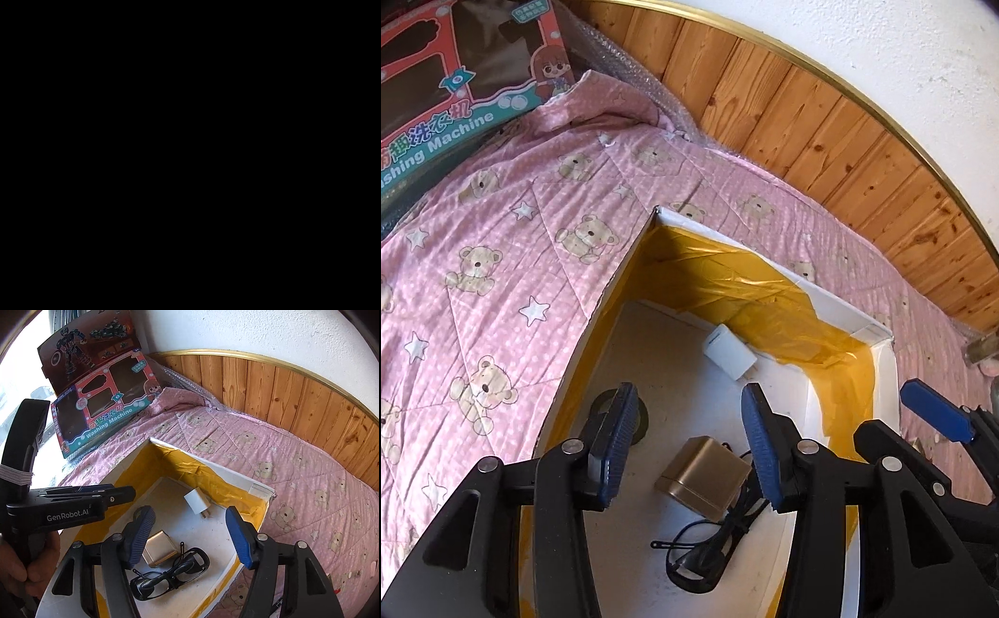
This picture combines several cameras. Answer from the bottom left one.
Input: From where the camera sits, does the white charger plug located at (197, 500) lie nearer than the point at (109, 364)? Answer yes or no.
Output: Yes.
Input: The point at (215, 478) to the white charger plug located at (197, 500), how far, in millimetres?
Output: 73 millimetres.
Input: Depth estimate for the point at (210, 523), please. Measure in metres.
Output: 0.263 metres.
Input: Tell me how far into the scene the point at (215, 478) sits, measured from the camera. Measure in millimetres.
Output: 220 millimetres.
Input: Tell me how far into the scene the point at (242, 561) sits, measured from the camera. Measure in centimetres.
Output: 7.3 centimetres.
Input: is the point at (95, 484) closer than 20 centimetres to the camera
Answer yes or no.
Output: No.
